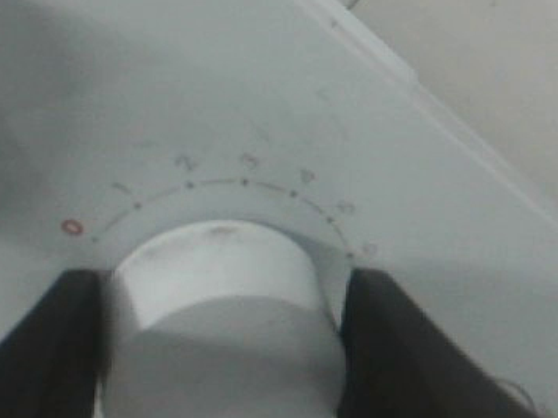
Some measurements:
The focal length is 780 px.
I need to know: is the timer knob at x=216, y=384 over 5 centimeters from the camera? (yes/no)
yes
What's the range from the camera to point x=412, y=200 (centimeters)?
Estimated at 12.2 centimeters.
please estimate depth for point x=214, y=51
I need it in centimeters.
10.4 centimeters or so.
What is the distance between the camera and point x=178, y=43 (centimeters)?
It's about 10.3 centimeters away.
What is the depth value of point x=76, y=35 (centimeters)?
Estimated at 9.9 centimeters.
